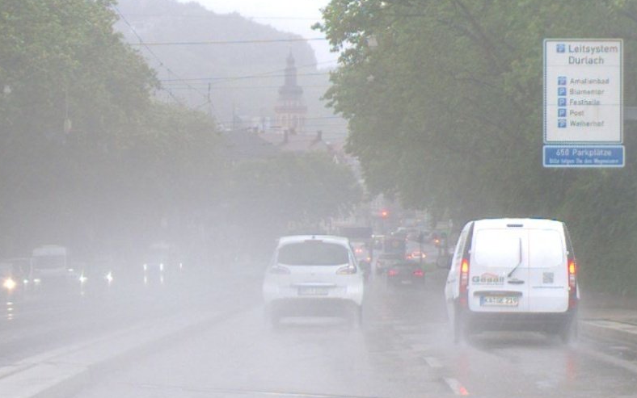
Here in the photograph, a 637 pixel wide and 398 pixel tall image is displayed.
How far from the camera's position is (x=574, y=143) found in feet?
217

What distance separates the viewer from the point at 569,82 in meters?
65.9

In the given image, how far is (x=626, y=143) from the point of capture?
6618 centimetres

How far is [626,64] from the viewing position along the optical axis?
217ft

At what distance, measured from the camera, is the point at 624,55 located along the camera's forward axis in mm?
66239

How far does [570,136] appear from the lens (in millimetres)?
65927
